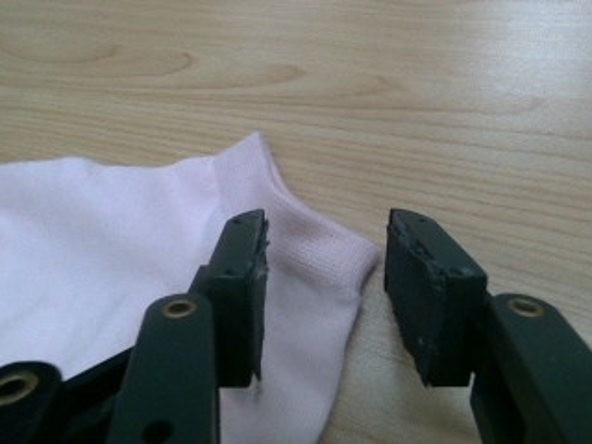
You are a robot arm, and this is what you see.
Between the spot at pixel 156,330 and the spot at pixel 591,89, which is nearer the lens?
Closer: the spot at pixel 156,330
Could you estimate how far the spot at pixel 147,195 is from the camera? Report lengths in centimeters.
It's 14.0 cm away.
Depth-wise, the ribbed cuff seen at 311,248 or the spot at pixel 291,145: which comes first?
The ribbed cuff seen at 311,248 is nearer the lens.
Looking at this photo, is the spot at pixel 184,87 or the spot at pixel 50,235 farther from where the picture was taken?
The spot at pixel 184,87 is farther.
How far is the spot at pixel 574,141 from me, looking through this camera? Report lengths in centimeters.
The spot at pixel 574,141 sits about 12.2 cm away.
